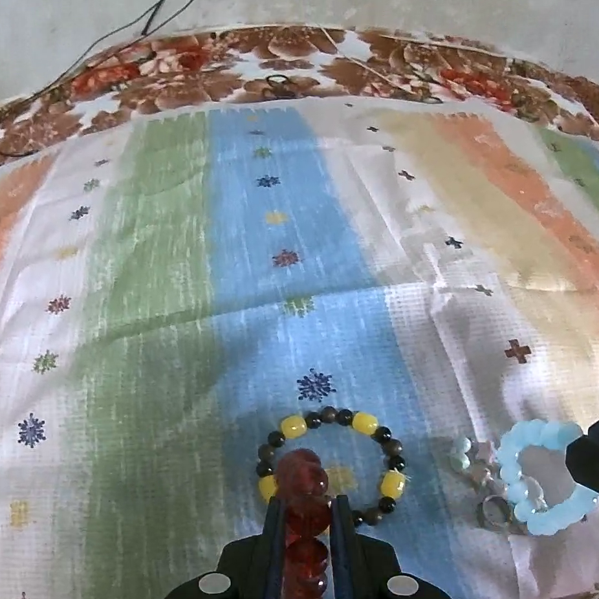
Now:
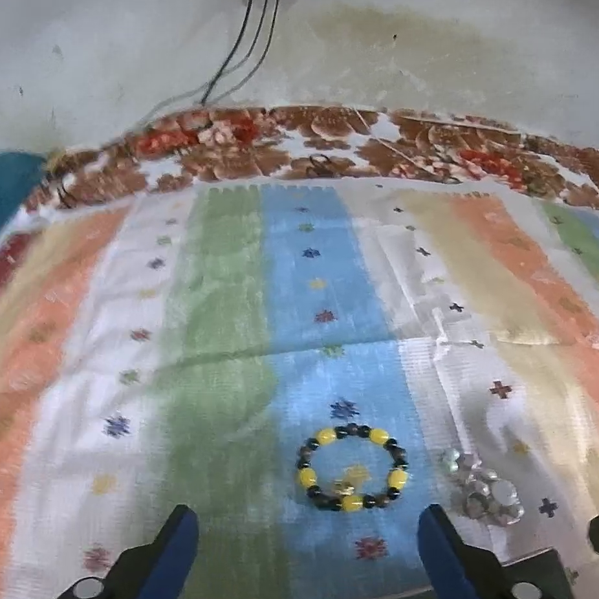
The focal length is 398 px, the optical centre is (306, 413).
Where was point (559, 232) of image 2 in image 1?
[558, 160]
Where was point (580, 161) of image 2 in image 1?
[573, 89]
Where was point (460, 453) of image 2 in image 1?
[473, 441]
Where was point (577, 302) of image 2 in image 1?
[588, 240]
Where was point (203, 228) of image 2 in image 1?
[137, 164]
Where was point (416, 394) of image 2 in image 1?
[410, 360]
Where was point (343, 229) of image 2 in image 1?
[307, 151]
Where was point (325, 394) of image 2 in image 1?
[288, 365]
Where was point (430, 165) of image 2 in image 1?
[407, 83]
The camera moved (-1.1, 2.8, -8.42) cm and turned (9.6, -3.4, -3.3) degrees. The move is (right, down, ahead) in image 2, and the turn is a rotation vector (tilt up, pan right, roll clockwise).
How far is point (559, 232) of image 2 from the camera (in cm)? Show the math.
Match in image 1: (558, 160)
Lens distortion: too large to triangulate
Estimated depth ≈ 54.9 cm
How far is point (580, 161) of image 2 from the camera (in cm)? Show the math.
Match in image 1: (573, 89)
Lens distortion: too large to triangulate
Estimated depth ≈ 68.7 cm
